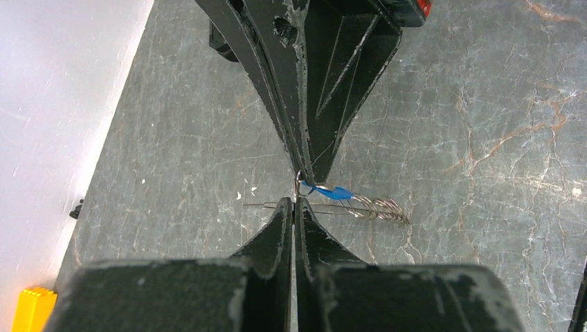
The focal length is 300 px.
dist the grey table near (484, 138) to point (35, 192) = 69.2 cm
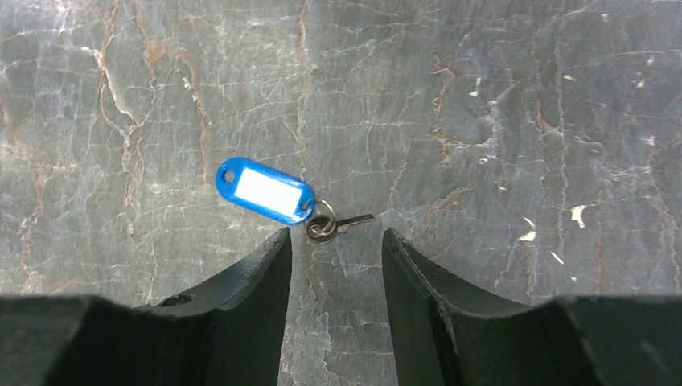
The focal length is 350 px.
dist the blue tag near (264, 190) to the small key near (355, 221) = 4.5 cm
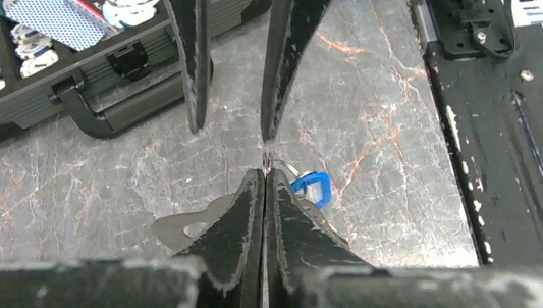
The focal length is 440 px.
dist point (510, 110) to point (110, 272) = 41.5 cm
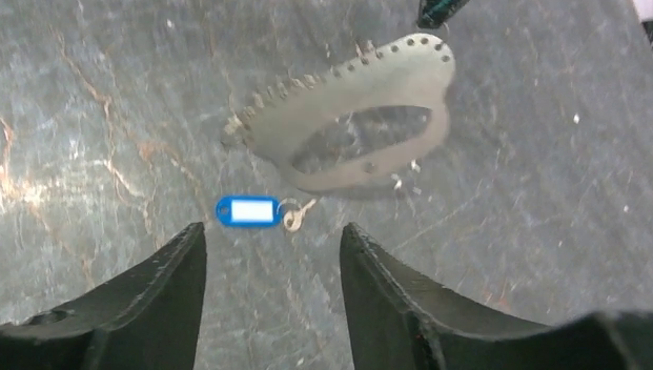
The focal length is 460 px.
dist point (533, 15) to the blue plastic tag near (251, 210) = 37.8 cm
